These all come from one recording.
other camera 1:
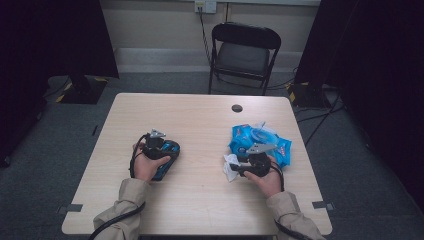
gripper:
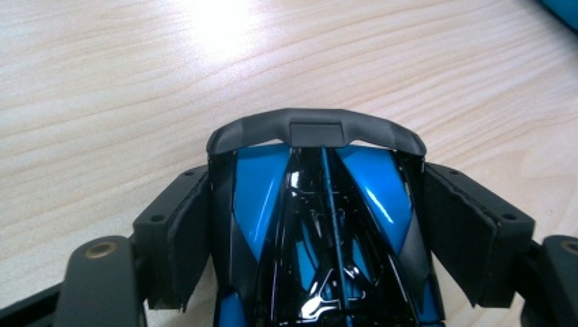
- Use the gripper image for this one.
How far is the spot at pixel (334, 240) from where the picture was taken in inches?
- 3.0 inches.
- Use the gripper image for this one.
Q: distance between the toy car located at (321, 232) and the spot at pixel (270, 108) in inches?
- 3.1 inches.
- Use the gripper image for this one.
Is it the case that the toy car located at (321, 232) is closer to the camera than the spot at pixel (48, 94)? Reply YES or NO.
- YES.
